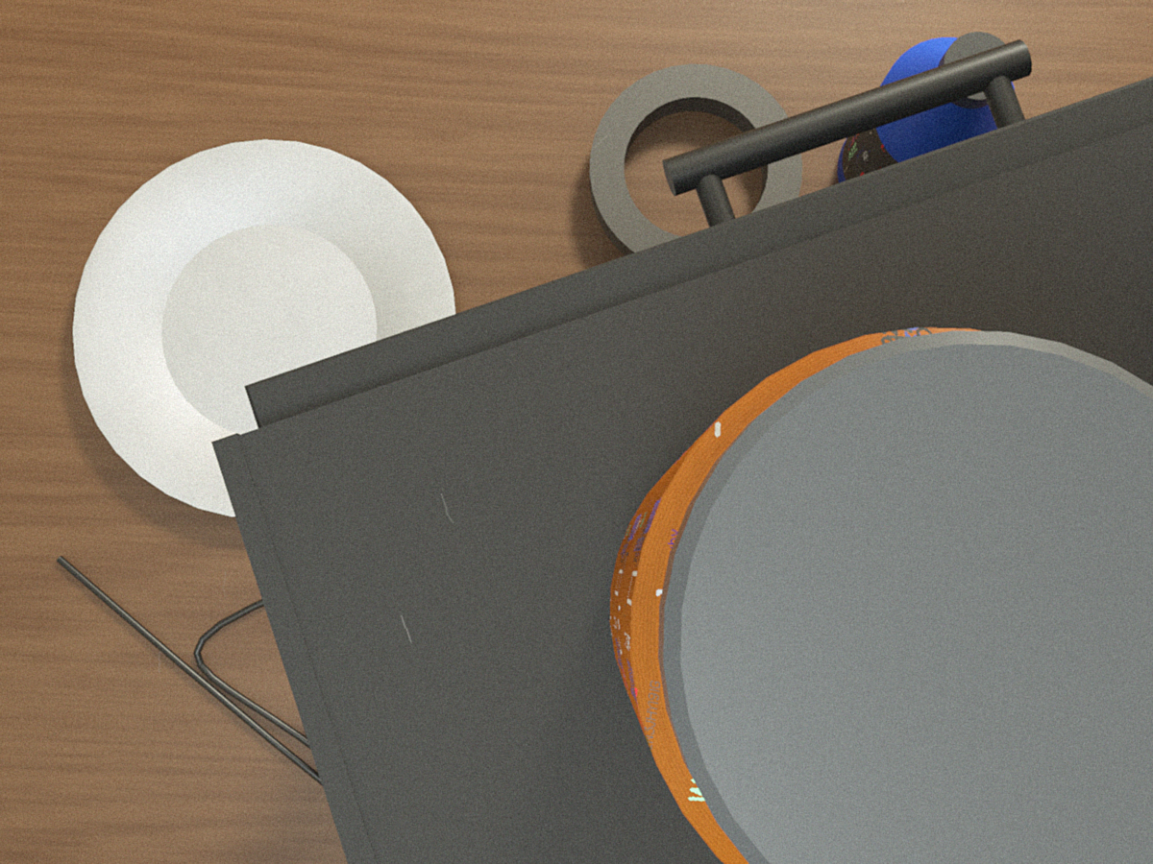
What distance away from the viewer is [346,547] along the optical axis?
0.320 m

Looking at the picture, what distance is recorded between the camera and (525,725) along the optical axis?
317 millimetres

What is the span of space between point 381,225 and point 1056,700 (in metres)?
0.627

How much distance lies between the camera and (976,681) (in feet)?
0.573

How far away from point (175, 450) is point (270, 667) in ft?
0.408

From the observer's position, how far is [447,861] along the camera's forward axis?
1.030ft

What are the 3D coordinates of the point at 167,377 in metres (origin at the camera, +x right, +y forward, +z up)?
(-0.217, 0.762, 0.029)

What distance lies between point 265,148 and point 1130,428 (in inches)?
25.55

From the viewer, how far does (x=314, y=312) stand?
2.514 feet

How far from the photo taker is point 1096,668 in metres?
0.175

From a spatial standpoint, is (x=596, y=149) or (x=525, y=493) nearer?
(x=525, y=493)

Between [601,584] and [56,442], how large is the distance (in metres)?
0.527

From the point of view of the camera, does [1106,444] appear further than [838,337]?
No

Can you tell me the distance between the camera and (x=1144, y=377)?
0.324 meters

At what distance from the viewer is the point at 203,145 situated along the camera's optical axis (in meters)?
0.779

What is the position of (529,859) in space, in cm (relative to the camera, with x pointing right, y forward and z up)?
(-1.0, 31.4, -9.4)

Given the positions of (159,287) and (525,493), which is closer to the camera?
(525,493)
